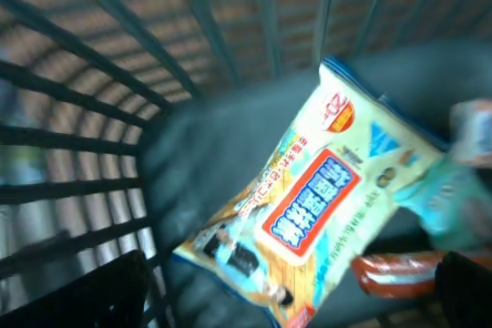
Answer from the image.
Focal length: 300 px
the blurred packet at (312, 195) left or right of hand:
right
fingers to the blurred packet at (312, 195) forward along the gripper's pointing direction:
5.3 in
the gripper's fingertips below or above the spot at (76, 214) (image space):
below
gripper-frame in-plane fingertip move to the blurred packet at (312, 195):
right by 0.7 in, then down by 2.2 in
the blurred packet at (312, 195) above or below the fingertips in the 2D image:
above
